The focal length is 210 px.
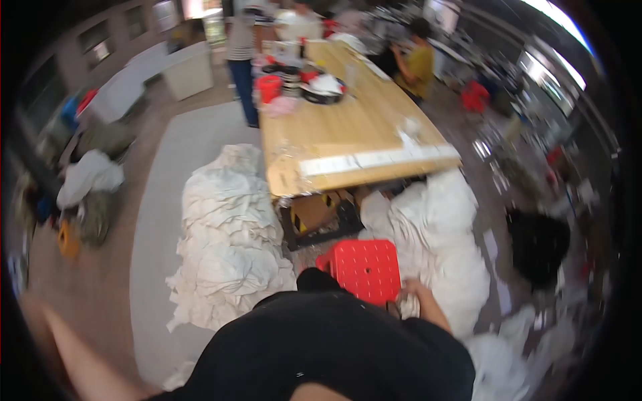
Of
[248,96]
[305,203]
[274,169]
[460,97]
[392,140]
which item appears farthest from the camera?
[460,97]

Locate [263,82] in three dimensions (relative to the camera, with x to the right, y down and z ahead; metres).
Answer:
(-0.268, -0.627, 0.937)

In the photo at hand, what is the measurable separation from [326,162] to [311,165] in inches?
2.46

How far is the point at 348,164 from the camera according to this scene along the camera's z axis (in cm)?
79.9

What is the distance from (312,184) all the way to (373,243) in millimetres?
400

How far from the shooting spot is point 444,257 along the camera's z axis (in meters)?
0.897

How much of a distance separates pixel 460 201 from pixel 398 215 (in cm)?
36.0

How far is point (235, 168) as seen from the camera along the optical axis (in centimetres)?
148.9

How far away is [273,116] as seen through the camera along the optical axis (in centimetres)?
91.7

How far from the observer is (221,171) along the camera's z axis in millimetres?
1101

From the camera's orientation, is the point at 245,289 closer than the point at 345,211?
Yes

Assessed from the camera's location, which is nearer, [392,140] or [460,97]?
[392,140]

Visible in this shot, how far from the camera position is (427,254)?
97.0 centimetres

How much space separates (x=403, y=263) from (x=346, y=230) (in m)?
0.447

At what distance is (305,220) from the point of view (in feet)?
4.160

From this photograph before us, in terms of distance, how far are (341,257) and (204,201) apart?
0.744m

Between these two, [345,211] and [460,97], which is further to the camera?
[460,97]

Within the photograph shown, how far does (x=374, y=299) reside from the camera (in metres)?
0.789

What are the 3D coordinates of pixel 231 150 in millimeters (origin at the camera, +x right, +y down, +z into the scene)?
(-647, -398, 1500)

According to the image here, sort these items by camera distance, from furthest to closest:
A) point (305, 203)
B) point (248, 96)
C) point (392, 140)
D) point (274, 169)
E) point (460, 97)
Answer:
1. point (460, 97)
2. point (248, 96)
3. point (305, 203)
4. point (392, 140)
5. point (274, 169)

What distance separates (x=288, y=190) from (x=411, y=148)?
59.6cm

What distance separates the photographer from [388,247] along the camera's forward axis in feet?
2.909

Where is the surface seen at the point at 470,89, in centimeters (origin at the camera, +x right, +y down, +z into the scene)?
(206.6, -146.4, 179.0)
